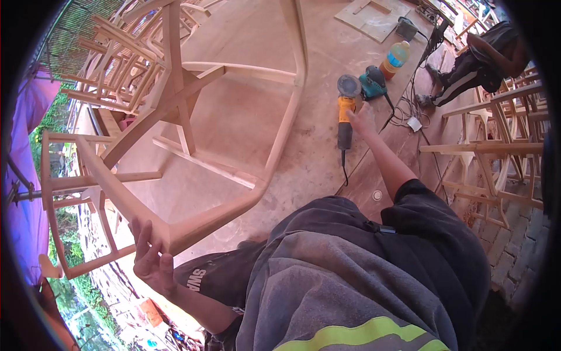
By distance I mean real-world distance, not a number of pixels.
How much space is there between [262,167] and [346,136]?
0.357m

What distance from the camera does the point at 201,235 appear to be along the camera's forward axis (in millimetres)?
294

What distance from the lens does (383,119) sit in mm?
658

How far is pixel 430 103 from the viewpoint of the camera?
3.815ft

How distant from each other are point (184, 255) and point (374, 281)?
101.3 cm

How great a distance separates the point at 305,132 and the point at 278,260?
1.769ft

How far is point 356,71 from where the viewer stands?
658mm

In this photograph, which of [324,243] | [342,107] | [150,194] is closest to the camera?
[324,243]

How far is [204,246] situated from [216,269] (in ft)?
1.449

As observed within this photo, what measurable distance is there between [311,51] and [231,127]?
20.75 inches

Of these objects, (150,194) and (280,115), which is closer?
(280,115)

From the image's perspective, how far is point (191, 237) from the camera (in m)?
0.266

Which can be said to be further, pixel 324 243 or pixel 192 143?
pixel 192 143

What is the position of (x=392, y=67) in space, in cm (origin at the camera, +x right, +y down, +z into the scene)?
(45.1, -42.5, 53.0)

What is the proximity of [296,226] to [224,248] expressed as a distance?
0.549m

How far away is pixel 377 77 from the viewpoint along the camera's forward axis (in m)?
0.532

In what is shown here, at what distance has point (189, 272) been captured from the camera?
41.3 centimetres

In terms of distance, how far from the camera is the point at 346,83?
57.5 centimetres

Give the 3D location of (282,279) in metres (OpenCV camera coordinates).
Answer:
(0.001, 0.131, 0.194)

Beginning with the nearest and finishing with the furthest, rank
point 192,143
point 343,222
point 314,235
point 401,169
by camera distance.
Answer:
point 314,235 < point 343,222 < point 401,169 < point 192,143

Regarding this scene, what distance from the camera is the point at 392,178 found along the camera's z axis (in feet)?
1.307

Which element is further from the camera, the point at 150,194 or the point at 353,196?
the point at 353,196

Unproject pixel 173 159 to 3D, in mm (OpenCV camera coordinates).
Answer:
(-559, -71, 809)
